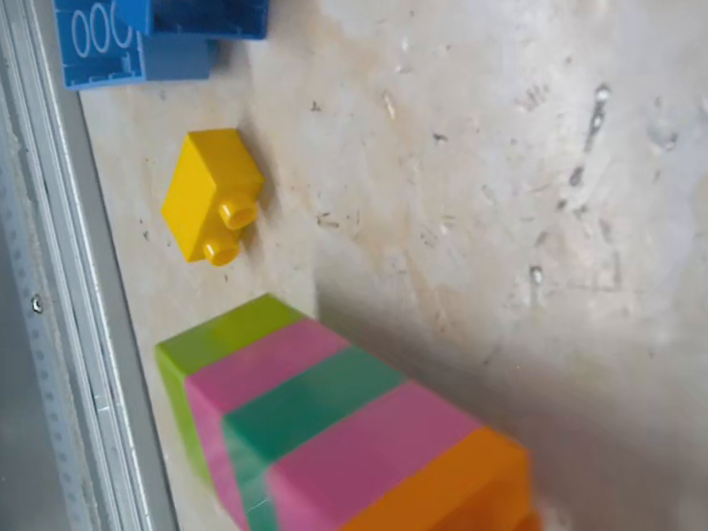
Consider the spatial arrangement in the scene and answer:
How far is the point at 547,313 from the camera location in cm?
11.9

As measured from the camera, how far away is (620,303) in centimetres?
10.7

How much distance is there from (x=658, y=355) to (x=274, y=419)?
67 millimetres

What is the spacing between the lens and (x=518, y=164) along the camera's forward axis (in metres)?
0.117

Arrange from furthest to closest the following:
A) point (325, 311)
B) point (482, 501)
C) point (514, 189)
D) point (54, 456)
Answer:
1. point (54, 456)
2. point (325, 311)
3. point (514, 189)
4. point (482, 501)

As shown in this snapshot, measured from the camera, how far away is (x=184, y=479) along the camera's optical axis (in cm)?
26.9

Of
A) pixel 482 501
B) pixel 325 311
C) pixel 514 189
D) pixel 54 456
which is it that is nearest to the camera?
pixel 482 501

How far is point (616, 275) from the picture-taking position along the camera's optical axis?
4.20 inches

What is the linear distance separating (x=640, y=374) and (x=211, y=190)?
117 mm

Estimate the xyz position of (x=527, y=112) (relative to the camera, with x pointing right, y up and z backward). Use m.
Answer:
(0.031, 0.025, -0.113)

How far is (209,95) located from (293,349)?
0.310ft

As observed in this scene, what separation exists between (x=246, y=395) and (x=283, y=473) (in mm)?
23

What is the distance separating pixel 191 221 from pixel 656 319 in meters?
0.130

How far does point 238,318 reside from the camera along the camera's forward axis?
6.07 inches

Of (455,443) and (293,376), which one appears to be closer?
(455,443)

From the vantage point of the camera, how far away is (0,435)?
1.686ft

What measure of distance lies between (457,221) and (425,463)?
0.047m

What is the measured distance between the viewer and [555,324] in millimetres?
118

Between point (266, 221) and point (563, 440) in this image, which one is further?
point (266, 221)

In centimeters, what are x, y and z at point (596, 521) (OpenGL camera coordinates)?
(4.5, -4.4, -12.0)

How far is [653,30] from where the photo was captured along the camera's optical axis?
0.307 feet

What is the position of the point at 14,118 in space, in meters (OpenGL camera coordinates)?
(-0.175, 0.072, -0.343)

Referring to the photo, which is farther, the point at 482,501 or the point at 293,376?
the point at 293,376
